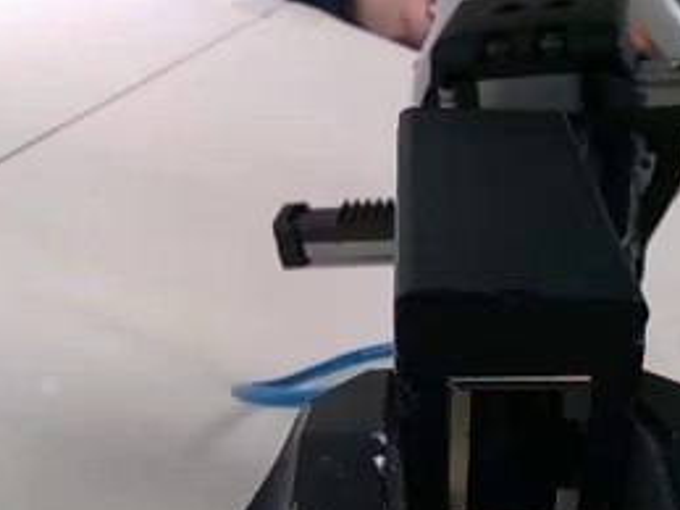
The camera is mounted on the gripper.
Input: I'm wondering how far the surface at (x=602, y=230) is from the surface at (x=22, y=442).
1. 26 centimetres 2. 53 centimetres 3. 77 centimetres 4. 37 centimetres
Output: 1
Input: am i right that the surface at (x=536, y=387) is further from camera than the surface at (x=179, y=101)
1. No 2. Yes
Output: 1
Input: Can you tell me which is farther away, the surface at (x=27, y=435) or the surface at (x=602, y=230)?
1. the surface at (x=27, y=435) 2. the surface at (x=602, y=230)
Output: 1
